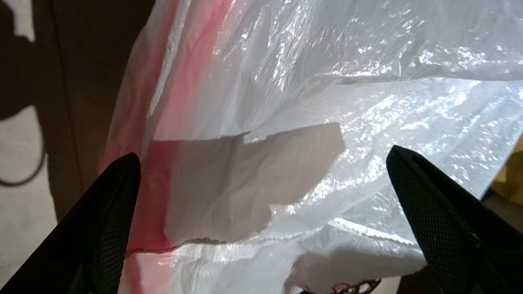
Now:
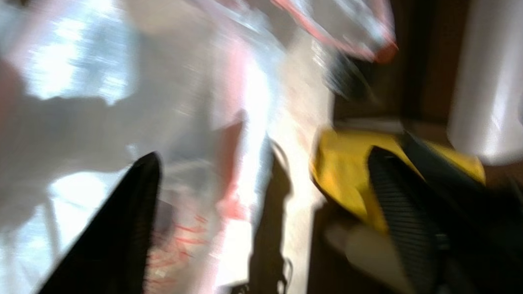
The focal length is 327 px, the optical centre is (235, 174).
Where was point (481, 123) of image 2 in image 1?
out of view
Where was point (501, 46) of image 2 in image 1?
out of view
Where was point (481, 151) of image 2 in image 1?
out of view
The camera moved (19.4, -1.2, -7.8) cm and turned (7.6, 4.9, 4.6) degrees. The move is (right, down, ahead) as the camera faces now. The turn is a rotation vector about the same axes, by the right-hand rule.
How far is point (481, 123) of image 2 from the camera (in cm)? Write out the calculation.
Same point in image 1: out of view, so can't triangulate
Depth ≈ 54.2 cm
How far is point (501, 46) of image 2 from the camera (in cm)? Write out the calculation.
Same point in image 1: out of view, so can't triangulate
Depth ≈ 53.0 cm
